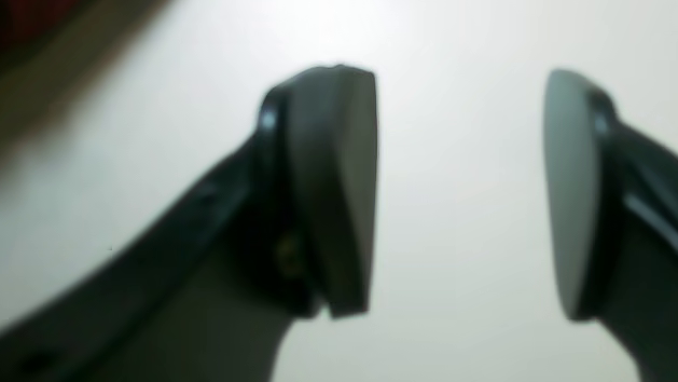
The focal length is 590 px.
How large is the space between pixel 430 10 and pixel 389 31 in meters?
0.019

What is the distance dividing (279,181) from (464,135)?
0.468ft

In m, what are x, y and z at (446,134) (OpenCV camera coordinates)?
(0.041, -0.021, 0.217)

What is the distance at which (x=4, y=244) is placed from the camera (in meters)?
0.217

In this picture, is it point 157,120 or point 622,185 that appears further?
point 157,120

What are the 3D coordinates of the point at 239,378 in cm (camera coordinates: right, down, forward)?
(-1.3, 2.6, 8.7)

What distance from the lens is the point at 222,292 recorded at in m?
0.081

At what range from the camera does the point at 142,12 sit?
238mm

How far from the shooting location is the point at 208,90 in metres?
0.228

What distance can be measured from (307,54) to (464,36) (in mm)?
61

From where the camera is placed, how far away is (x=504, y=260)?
0.667 ft

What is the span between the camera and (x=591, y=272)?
85 mm

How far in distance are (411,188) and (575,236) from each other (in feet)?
0.410

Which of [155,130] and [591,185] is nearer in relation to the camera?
[591,185]

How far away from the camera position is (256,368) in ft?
0.304

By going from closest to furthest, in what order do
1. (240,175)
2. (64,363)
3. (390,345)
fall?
1. (64,363)
2. (240,175)
3. (390,345)

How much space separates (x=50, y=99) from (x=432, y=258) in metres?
0.146

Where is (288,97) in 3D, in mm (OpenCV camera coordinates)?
(-7, -14, 89)

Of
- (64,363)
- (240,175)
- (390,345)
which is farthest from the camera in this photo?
(390,345)

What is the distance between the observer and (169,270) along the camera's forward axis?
0.073 meters

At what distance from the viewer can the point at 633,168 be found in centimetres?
7.6

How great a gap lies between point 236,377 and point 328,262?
0.020 metres

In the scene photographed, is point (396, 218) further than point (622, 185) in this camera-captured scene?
Yes
